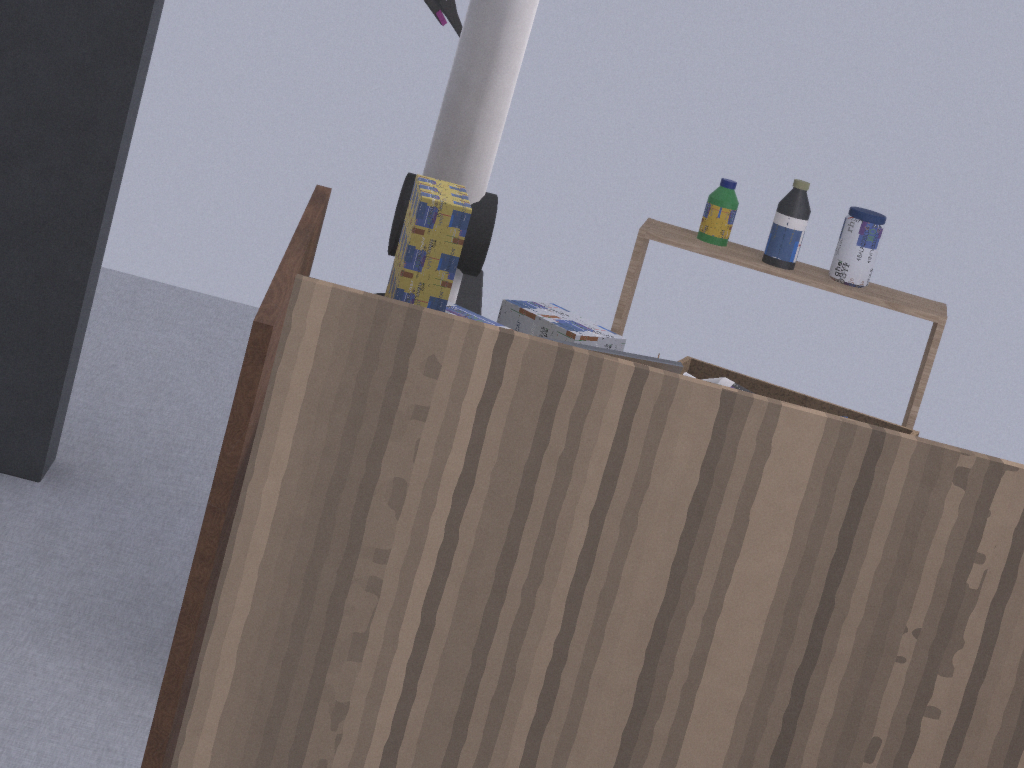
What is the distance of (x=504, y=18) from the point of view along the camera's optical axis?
321.9 centimetres

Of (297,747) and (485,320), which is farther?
(485,320)

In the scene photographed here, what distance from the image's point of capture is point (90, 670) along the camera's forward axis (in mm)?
4484

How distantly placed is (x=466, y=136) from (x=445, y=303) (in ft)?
1.059

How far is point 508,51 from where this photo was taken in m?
3.236

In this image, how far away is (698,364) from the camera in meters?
3.308

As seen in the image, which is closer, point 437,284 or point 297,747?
point 297,747

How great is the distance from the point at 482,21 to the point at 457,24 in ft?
1.778

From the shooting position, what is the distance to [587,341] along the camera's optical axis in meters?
3.229

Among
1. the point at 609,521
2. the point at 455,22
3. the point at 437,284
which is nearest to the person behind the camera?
the point at 609,521

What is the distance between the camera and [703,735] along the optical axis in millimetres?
2493

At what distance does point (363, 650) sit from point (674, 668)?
28.7 centimetres

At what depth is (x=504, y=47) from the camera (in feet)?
10.606

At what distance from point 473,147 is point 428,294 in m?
0.318

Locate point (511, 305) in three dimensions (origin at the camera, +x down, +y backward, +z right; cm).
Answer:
(-9.6, -329.6, -0.1)

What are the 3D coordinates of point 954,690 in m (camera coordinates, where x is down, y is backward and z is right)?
(0.284, -2.484, 0.409)

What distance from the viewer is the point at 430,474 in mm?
2437

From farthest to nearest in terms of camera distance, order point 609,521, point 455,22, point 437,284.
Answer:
1. point 455,22
2. point 437,284
3. point 609,521

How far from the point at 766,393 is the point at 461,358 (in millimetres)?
945

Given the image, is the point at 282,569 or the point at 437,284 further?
the point at 437,284

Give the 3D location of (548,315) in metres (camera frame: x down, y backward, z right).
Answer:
(-0.084, -3.282, 0.045)

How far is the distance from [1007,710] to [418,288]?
0.873 metres

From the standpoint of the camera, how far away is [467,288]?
4.710 meters
